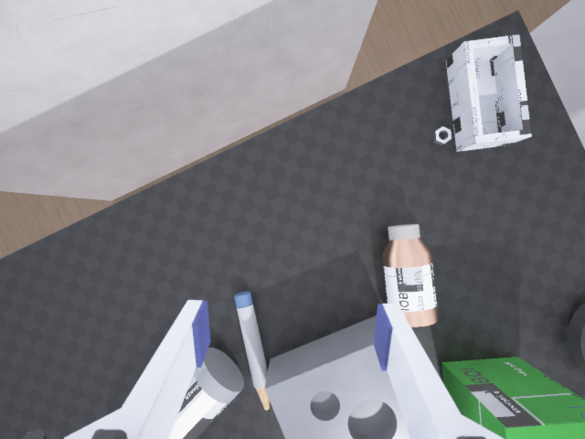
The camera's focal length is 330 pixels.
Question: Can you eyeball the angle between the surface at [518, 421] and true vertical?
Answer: Approx. 1°.

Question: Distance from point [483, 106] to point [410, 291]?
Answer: Approx. 21.2 cm.

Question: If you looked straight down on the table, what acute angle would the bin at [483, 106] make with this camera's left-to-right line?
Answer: Approx. 83°.

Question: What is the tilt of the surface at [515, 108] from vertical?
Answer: Approx. 2°.

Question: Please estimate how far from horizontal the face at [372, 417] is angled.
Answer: Approx. 0°.

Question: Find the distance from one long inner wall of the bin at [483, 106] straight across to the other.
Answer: Approx. 3.8 cm.

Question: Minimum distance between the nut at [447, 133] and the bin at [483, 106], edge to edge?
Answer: Approx. 0.8 cm.

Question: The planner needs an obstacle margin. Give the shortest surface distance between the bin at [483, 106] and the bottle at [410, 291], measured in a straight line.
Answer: Approx. 9.3 cm.

